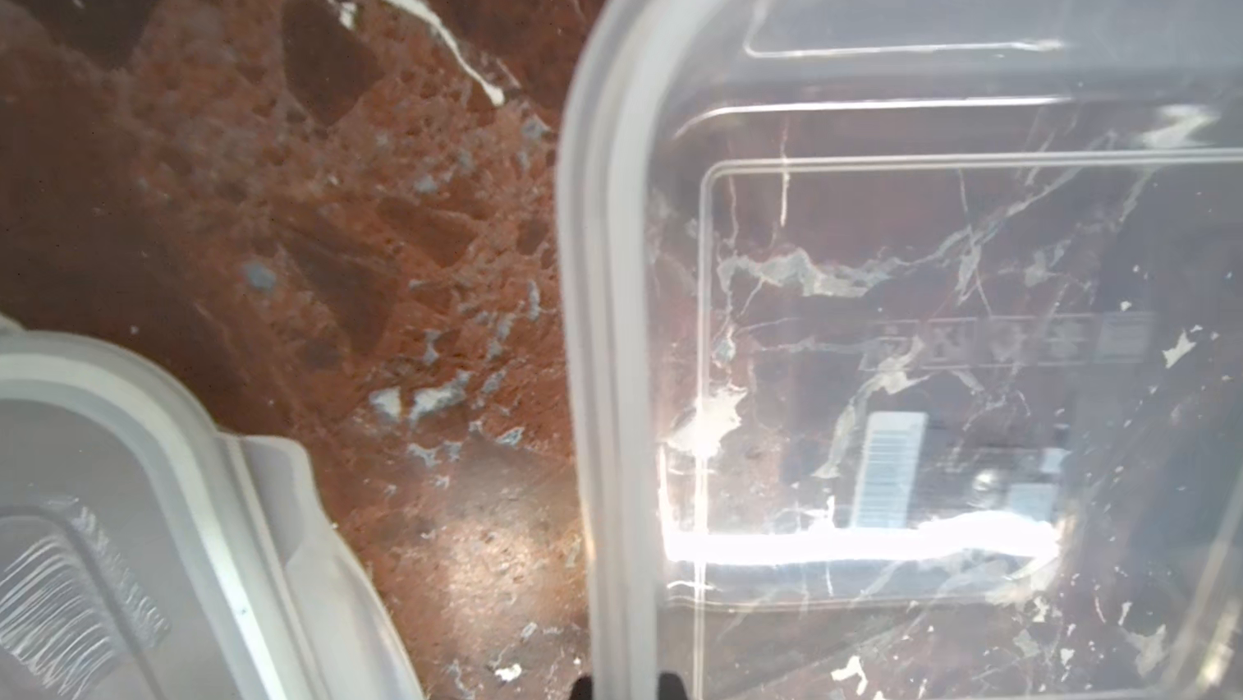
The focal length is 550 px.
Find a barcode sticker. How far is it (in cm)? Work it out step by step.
Position in the image: (892, 445)
Opposite edges: (877, 528), (898, 411)
Apparent size = √((898 − 877)² + (528 − 411)²) = 119 px
True size ≈ 3.2 cm
Depth = focal length × true size / apparent size = 550 × 3.2 / 119 = 14.8 cm
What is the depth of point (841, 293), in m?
0.129
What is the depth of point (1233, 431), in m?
0.159
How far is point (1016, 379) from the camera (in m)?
0.147
